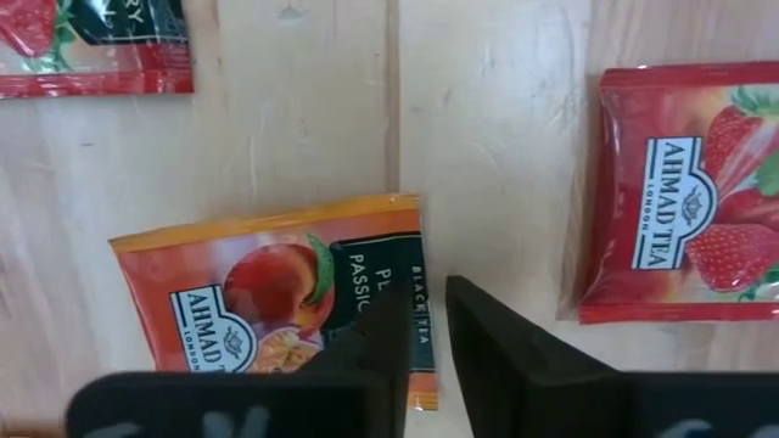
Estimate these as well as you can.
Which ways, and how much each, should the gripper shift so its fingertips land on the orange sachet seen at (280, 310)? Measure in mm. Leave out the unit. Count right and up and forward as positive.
(-40, -3, -6)
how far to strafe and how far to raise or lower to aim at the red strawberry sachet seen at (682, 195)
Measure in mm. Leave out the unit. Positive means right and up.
(56, 30)
